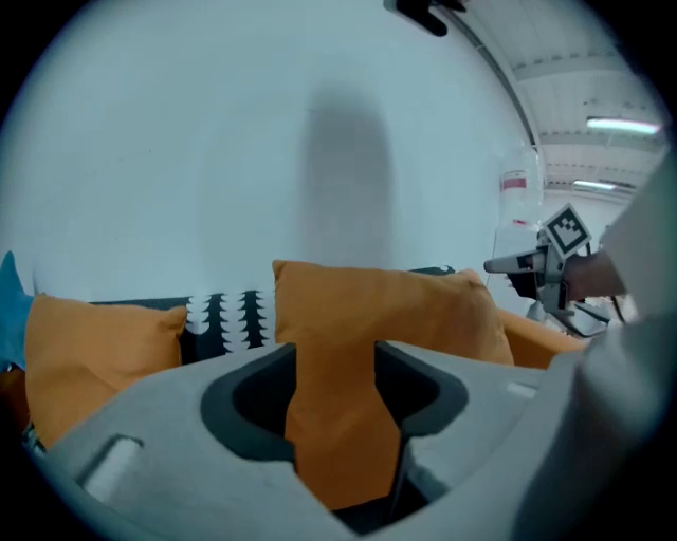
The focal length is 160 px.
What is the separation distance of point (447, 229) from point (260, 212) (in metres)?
0.576

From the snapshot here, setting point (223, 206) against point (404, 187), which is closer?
point (223, 206)

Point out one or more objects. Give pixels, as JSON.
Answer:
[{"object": "cushion", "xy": [370, 316]}]

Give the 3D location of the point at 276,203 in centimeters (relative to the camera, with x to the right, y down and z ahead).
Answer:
(-11.8, -12.6, 27.9)

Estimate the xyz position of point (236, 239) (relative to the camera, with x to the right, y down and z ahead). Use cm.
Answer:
(-19.1, -5.7, 26.6)

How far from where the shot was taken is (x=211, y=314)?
0.235 metres

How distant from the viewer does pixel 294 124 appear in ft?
0.817

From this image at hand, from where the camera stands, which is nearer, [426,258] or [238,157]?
[238,157]

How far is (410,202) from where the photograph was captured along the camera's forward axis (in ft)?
1.313

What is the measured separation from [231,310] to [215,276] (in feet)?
0.244

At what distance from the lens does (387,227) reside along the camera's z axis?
1.273 feet

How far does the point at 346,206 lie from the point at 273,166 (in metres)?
0.169

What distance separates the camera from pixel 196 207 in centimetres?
22.2

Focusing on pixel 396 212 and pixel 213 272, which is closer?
pixel 213 272

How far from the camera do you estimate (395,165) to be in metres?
0.356

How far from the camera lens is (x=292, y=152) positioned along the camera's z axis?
264 millimetres

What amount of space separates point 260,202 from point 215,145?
14.7cm

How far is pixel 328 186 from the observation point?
0.308 meters
